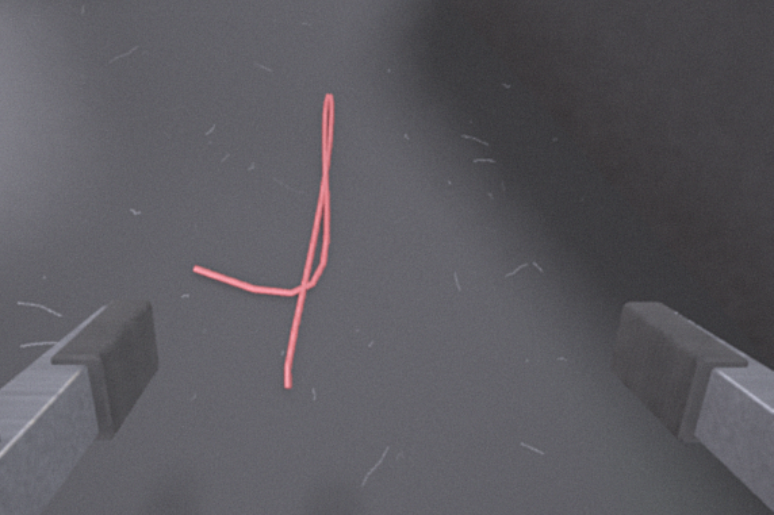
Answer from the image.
Which ways, and how much each, should the gripper shift so its fingertips land on point (393, 506)?

Right: 0.012m, down: 0.115m, forward: 0.078m

Exercise: find the lateral displacement from the fingertips to point (276, 402).

Left: 0.037m

Forward distance along the gripper's axis, fingertips to point (276, 402)?

0.100m

Find the gripper-frame vertical offset from the pointing axis to point (276, 402).

Down: 0.078m

